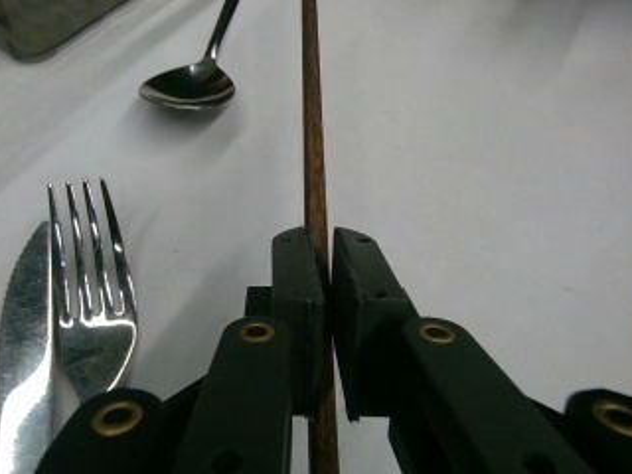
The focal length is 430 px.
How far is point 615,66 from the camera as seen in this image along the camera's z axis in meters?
0.253

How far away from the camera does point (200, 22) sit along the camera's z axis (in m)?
0.204

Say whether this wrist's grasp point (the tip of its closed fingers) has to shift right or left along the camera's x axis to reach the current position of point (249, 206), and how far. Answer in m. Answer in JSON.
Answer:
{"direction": "left", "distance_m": 0.026}

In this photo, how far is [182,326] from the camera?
0.438 ft

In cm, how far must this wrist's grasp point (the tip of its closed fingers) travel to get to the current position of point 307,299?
3.7

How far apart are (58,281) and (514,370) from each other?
0.153m

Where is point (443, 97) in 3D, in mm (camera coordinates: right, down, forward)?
(61, -67, 212)

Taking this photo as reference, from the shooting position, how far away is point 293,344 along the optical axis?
7.7 centimetres

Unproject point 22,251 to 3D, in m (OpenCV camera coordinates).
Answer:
(-0.097, 0.005, 0.134)

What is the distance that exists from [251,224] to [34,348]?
79 millimetres

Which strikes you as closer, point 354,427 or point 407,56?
point 354,427

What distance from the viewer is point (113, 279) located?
0.442 ft

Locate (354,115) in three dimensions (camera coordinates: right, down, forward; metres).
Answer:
(0.017, -0.055, 0.194)

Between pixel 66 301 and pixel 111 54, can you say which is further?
pixel 111 54

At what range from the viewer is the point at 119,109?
16.9cm

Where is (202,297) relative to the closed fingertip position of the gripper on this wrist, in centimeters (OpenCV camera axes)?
(-3.8, 1.2, 2.6)

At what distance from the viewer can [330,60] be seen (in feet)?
0.687

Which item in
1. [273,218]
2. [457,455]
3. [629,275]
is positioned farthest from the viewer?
[629,275]

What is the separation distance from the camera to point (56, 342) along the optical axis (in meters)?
0.118

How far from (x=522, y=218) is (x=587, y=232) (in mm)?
29

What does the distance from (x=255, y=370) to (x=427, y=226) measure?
126mm

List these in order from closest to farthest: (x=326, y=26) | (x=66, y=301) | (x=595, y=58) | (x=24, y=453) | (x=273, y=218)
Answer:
1. (x=24, y=453)
2. (x=66, y=301)
3. (x=273, y=218)
4. (x=326, y=26)
5. (x=595, y=58)

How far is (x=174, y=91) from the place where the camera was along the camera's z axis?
16.7 centimetres

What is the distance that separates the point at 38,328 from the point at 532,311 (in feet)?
0.547

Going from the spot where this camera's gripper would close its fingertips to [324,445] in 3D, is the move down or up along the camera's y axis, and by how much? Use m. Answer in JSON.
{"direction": "down", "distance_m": 0.032}

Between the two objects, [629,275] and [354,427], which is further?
[629,275]

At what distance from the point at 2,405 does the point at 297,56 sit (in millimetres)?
181
